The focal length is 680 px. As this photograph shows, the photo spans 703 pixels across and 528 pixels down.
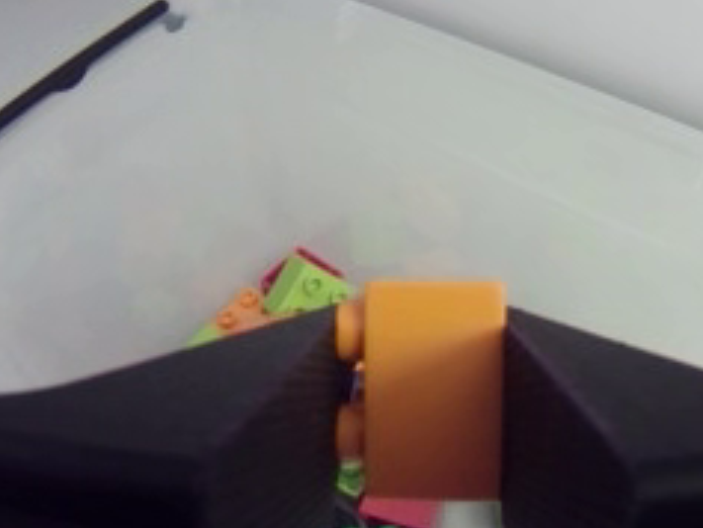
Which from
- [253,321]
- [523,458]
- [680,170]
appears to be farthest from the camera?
[680,170]

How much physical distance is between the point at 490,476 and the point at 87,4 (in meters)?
0.656

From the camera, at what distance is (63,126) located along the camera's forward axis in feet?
0.776

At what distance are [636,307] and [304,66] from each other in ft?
0.724

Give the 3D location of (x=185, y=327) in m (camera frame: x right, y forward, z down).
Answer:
(-0.084, 0.337, 0.034)

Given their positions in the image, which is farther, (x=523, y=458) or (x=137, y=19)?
(x=137, y=19)

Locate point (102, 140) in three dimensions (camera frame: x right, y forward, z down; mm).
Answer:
(-100, 253, -45)

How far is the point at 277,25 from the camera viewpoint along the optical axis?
0.264 m

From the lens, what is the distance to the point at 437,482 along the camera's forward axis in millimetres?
92

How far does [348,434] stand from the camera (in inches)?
3.67

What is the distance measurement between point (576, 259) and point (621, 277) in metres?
0.028

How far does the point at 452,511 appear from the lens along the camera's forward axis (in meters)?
0.295

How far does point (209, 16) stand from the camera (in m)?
0.263

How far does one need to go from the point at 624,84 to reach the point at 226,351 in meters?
0.457

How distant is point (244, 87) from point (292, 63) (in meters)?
0.032

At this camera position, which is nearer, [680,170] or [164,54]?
[164,54]

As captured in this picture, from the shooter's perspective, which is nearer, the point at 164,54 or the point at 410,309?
the point at 410,309

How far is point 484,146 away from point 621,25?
132 mm

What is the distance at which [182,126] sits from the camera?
0.918 feet

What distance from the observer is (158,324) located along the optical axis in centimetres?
32.2

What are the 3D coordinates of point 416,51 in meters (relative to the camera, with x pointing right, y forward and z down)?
(0.050, 0.505, -0.164)

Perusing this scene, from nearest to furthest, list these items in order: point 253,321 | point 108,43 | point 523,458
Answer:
point 523,458, point 108,43, point 253,321

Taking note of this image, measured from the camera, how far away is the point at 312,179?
12.76 inches
